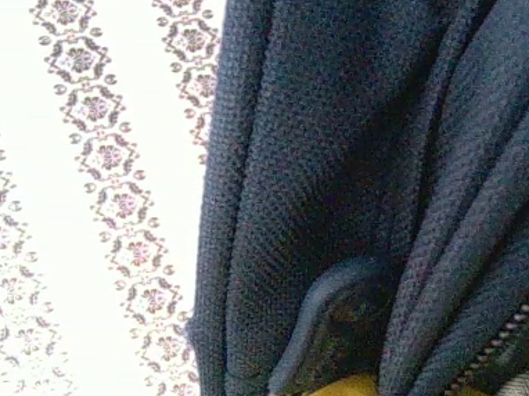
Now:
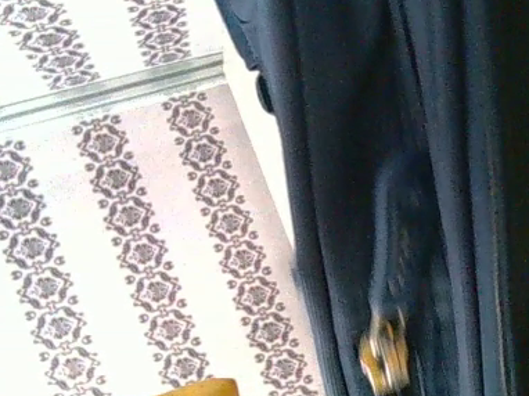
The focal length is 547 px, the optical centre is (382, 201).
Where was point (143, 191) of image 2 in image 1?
[112, 79]
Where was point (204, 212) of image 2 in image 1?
[188, 114]
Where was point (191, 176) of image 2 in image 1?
[175, 68]
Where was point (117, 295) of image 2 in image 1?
[72, 205]
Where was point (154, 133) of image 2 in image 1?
[131, 7]
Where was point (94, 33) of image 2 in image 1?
out of view
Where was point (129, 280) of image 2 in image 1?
[89, 188]
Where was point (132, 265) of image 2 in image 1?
[93, 170]
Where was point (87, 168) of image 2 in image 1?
[42, 41]
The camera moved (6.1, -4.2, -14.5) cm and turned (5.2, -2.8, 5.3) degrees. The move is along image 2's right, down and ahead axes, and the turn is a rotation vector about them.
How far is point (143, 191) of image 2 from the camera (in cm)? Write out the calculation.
Match in image 1: (112, 79)
Lens distortion: small
With the camera's turn undone = (112, 79) rotated by (-5.2, 2.8, -5.3) degrees = (140, 155)
Parallax in y = 155 − 191 = -36 px
Pixels from centre = 155 − 201 = -46 px
Depth = (focal length × move down − pixels from centre × move ahead) / parallax = (547 × (-4.2) − (-46) × (-14.5)) / (-36) = (-2297.4 − 667) / (-36) = -2964.4 / (-36) = 82.3 cm
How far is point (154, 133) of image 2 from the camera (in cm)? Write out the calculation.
Match in image 1: (131, 7)
Lens distortion: small
With the camera's turn undone = (131, 7) rotated by (-5.2, 2.8, -5.3) degrees = (155, 86)
Parallax in y = 86 − 133 = -47 px
Pixels from centre = 86 − 201 = -115 px
Depth = (focal length × move down − pixels from centre × move ahead) / parallax = (547 × (-4.2) − (-115) × (-14.5)) / (-47) = (-2297.4 − 1667.5) / (-47) = -3964.9 / (-47) = 84.4 cm
